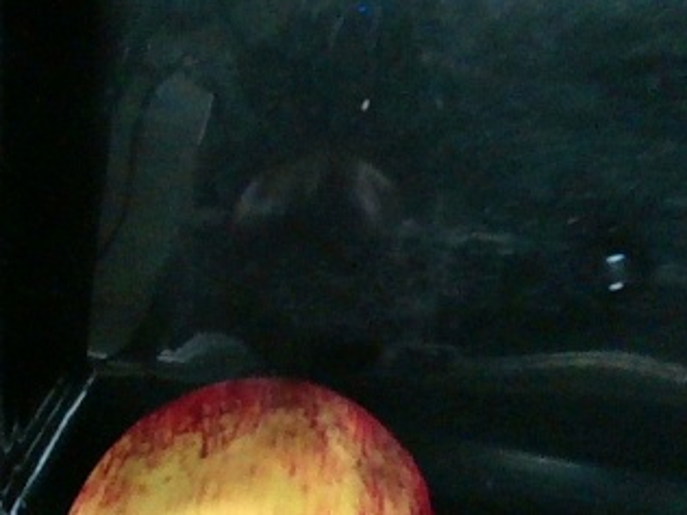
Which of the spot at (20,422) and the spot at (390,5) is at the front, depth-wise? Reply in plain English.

The spot at (390,5) is closer.

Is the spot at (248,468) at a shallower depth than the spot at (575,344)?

yes

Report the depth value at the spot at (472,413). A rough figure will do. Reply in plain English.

I'd estimate 22 cm.

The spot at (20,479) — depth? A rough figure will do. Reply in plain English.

Maybe 23 cm.

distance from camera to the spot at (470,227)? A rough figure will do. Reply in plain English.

20 cm.

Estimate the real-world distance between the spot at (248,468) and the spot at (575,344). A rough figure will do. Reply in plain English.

About 11 cm apart.

